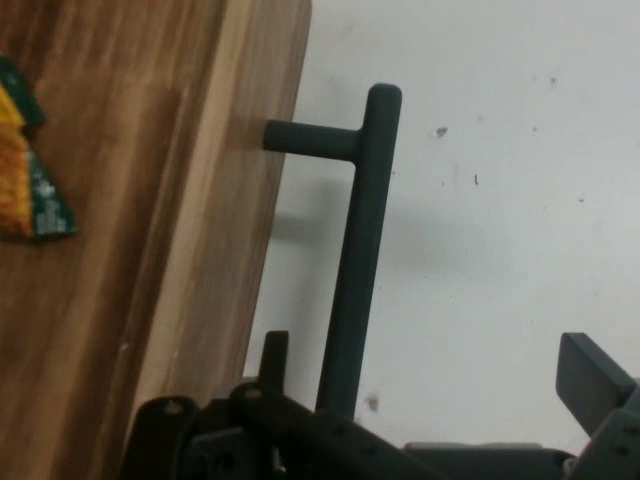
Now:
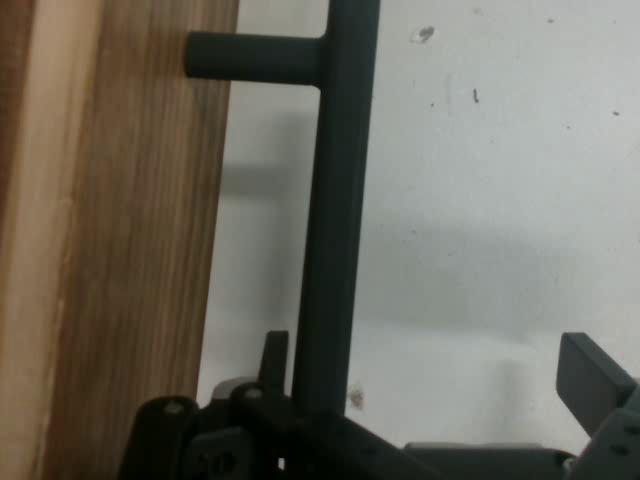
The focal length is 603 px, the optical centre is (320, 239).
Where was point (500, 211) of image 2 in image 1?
[491, 268]
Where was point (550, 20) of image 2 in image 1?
[536, 128]
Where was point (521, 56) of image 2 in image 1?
[512, 153]
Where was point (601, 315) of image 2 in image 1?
hidden
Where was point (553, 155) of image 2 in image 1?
[534, 229]
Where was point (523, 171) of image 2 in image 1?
[510, 239]
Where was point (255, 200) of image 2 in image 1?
[299, 244]
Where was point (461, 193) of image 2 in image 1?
[461, 252]
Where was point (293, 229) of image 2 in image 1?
[327, 269]
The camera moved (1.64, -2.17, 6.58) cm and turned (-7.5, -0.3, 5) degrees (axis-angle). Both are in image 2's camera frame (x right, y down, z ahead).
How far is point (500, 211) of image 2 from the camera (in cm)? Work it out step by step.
In image 1: (491, 268)
Lens distortion: small
Corrected for the turn = (491, 268) rotated by (7.5, 0.3, -5) degrees = (494, 174)
Shift in y = 174 - 211 = -37 px
Pixels from centre = 174 - 239 = -65 px
Depth = (focal length * move down - pixels from centre * move ahead) / shift = (603 * (-2.17) - (-65) * 6.58) / (-37) = (-1308.51 - (-427.7)) / (-37) = -880.81 / (-37) = 23.8 cm
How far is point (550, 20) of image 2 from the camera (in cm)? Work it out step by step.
In image 1: (536, 128)
Lens distortion: small
Corrected for the turn = (536, 128) rotated by (7.5, 0.3, -5) degrees = (533, 24)
Shift in x = 533 - 550 = -17 px
Pixels from centre = 533 - 320 = 213 px
Depth = (focal length * move right - pixels from centre * move ahead) / shift = (603 * 1.64 - 213 * 6.58) / (-17) = (988.92 - 1401.54) / (-17) = -412.62 / (-17) = 24.3 cm
